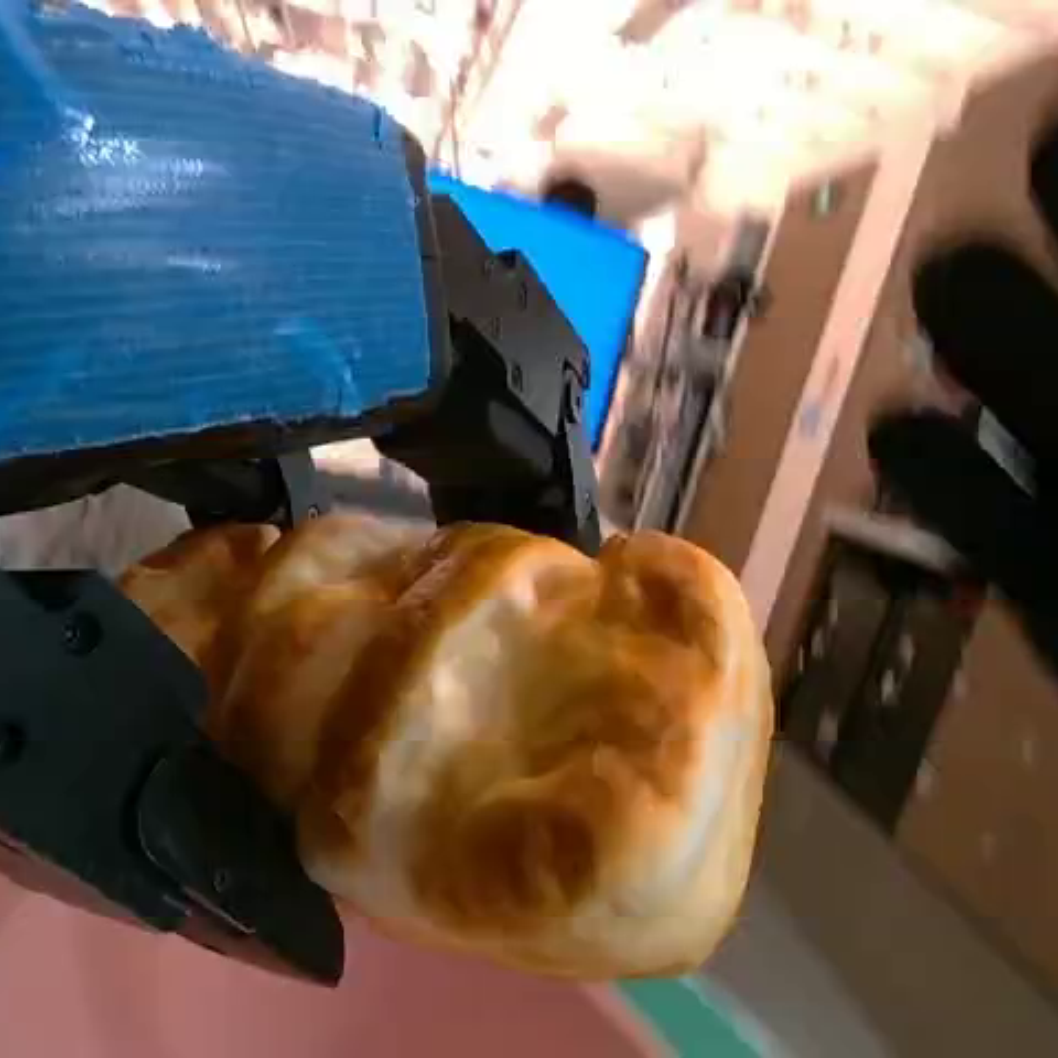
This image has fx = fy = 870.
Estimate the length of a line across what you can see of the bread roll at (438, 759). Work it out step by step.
Actual size ~ 4.8 cm
Endpoints: (427, 939), (453, 526)
Size in pixels = sqrt((453 - 427)**2 + (939 - 526)**2) = 414 px
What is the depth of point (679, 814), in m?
0.081
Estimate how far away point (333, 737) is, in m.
0.093
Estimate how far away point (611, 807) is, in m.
0.080
